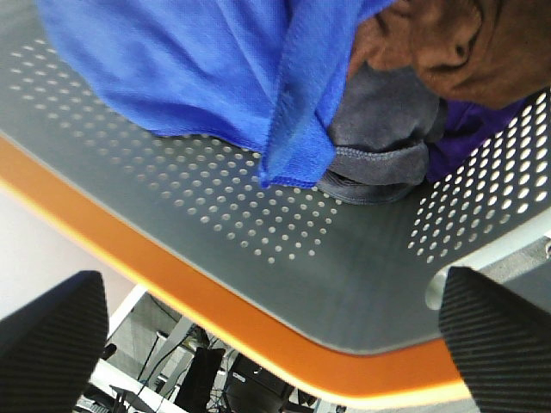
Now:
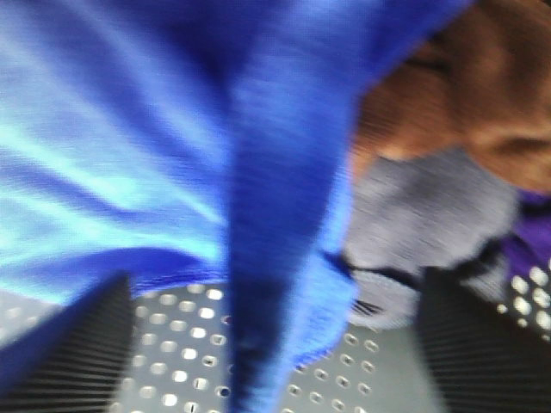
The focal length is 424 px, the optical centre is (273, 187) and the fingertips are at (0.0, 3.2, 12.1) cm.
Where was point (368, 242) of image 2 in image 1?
[348, 125]
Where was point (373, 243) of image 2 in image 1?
[351, 126]
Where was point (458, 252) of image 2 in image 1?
[400, 133]
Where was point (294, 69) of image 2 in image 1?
out of view
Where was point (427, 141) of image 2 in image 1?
[393, 58]
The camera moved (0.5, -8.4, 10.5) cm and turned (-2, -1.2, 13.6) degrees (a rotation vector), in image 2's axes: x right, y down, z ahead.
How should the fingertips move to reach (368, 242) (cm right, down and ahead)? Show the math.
In image 1: (348, 125)
Lens distortion: small
With the camera's turn undone = (348, 125) rotated by (2, 1.2, -13.6) degrees = (339, 93)
Parallax in y = 93 - 242 = -149 px
Pixels from centre = 93 - 187 = -94 px
Depth = (focal length × move down - pixels from centre × move ahead) / parallax = (424 × (-8.4) - (-94) × 10.5) / (-149) = (-3561.6 - (-987)) / (-149) = -2574.6 / (-149) = 17.3 cm
Right of the camera = (x - centre x) × depth / focal length = (368 - 273) × 17.3 / 424 = 3.9 cm
Down from the camera = (y - centre y) × depth / focal length = (242 - 187) × 17.3 / 424 = 2.2 cm
From the fingertips = (right, down, depth) - fingertips = (3.9, 2.2, 17.3) - (0.0, 3.2, 12.1) = (3.9, -1.0, 5.2) cm
Is that point where the fingertips would close? no
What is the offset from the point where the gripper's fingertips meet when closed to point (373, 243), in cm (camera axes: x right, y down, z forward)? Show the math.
In image 1: (351, 126)
Lens distortion: small
With the camera's turn undone = (351, 126) rotated by (2, 1.2, -13.6) degrees = (342, 93)
Parallax in y = 93 - 243 = -150 px
Pixels from centre = 93 - 187 = -94 px
Depth = (focal length × move down - pixels from centre × move ahead) / parallax = (424 × (-8.4) - (-94) × 10.5) / (-150) = (-3561.6 - (-987)) / (-150) = -2574.6 / (-150) = 17.2 cm
Right of the camera = (x - centre x) × depth / focal length = (373 - 273) × 17.2 / 424 = 4.1 cm
Down from the camera = (y - centre y) × depth / focal length = (243 - 187) × 17.2 / 424 = 2.3 cm
From the fingertips = (right, down, depth) - fingertips = (4.1, 2.3, 17.2) - (0.0, 3.2, 12.1) = (4.1, -0.9, 5.1) cm
Is that point where the fingertips would close? no
